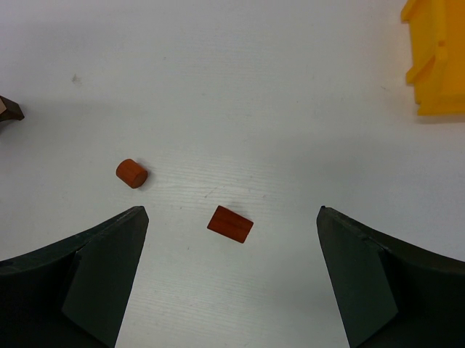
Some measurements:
Measured at the fingertips, my distance to the reddish-brown wooden block at (227, 222) is 18.6cm.
The lateral move that lines the hand up with the round block at (129, 170) is 12.8cm to the left.
The fingertips would come level with the round block at (129, 170) after a forward move of 15.6cm.
